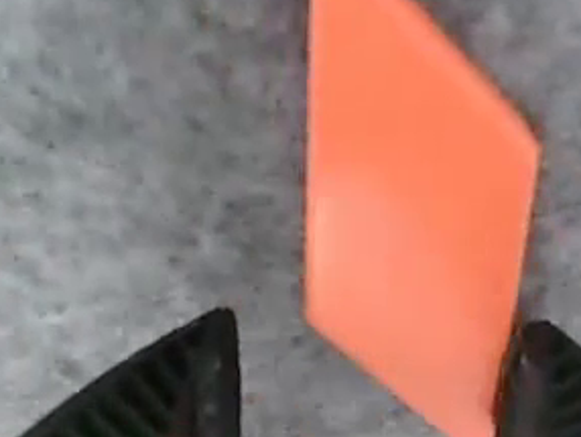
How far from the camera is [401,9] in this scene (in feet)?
0.321

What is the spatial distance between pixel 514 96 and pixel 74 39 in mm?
52

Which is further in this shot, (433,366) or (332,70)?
(433,366)

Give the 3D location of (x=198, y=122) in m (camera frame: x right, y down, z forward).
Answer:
(-0.011, -0.012, 0.112)

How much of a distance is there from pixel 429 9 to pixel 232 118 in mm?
27

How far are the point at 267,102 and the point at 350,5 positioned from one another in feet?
0.057

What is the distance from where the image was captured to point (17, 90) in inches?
4.37

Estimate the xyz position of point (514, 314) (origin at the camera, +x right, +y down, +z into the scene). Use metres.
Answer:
(0.030, 0.013, 0.123)

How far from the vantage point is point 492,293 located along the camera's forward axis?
0.116 m

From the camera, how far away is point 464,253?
112 mm

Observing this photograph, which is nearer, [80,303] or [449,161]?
[449,161]

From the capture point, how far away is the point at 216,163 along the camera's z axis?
114 millimetres

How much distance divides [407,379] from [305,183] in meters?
0.030

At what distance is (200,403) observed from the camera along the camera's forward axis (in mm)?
113

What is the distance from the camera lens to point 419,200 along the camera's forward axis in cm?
10.7

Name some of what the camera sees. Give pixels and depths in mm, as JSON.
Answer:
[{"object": "orange parallelogram", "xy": [417, 183], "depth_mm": 105}]

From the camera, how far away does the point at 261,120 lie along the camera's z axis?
11.1 cm
